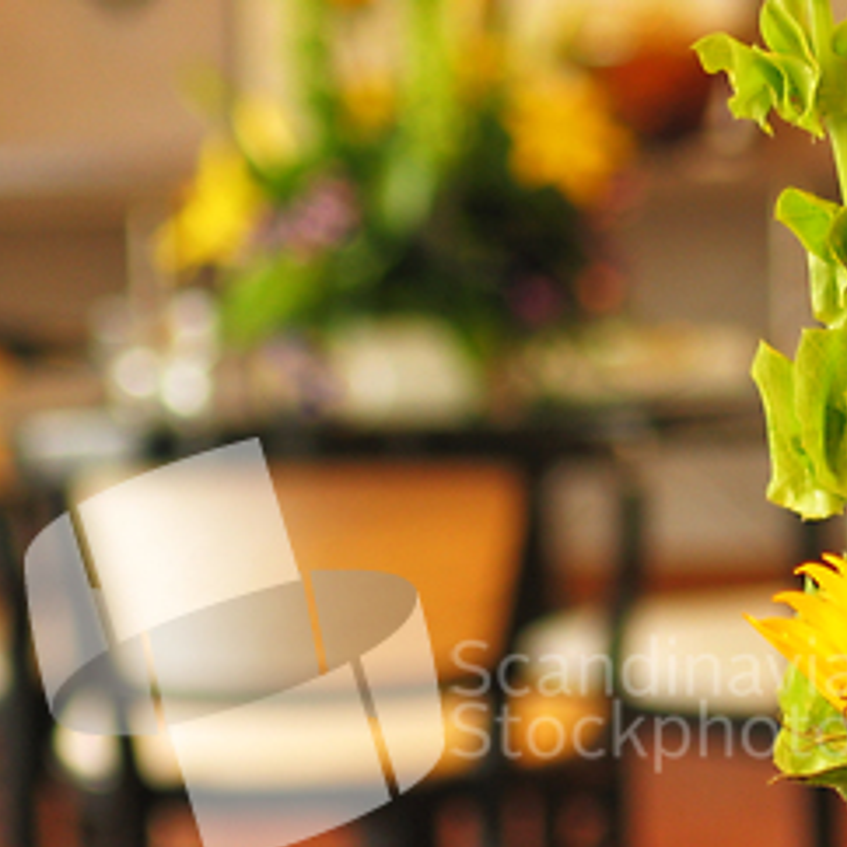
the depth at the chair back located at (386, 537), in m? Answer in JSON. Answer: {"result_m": 2.37}
